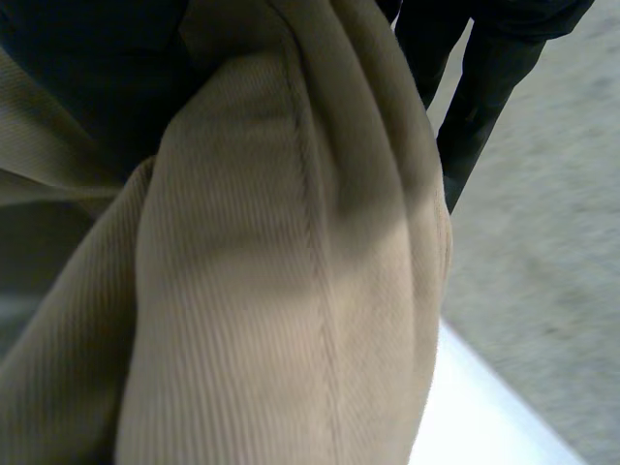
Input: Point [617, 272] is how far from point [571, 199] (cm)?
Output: Approx. 12.0 centimeters.
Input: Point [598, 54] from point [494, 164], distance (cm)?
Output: Approx. 19.7 centimeters.
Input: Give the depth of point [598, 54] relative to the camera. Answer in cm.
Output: Approx. 53.3 centimeters.
